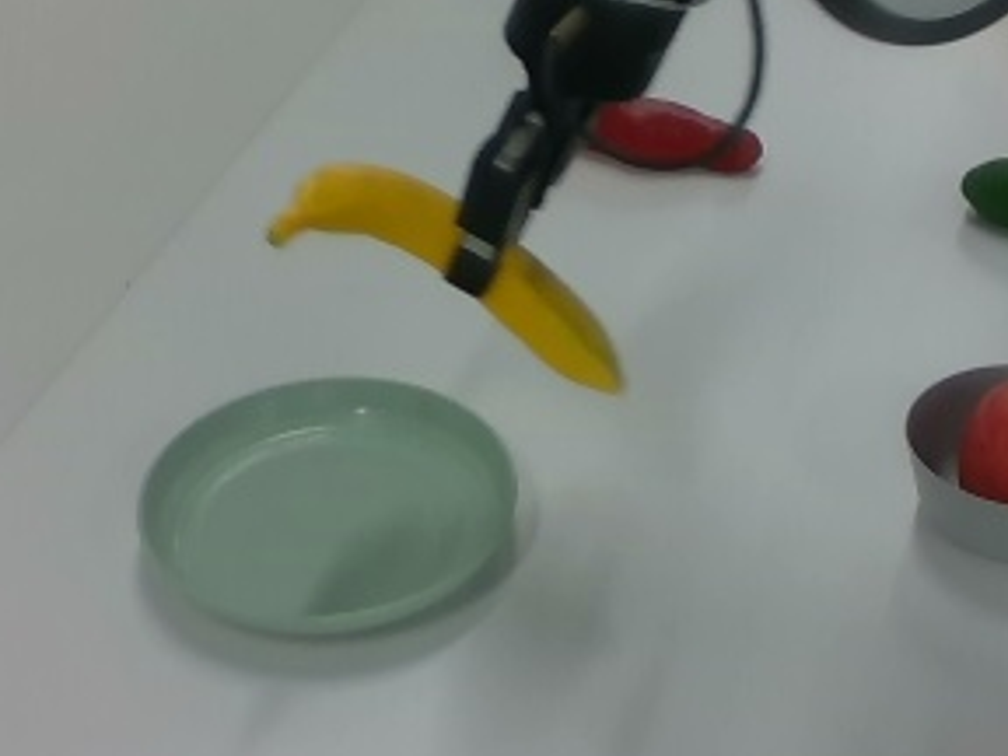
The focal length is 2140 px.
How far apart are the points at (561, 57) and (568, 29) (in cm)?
1.3
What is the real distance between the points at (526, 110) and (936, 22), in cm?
20.8
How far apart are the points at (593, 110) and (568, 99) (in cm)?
4.0
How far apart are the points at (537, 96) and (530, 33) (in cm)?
2.8
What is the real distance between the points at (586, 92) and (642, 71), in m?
0.027
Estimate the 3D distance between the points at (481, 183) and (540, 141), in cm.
3.3
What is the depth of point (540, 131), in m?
0.958
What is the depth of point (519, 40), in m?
0.955
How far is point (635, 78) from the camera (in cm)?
95.3
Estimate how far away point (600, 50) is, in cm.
93.8
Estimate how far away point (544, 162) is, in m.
0.990
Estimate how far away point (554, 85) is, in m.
0.950
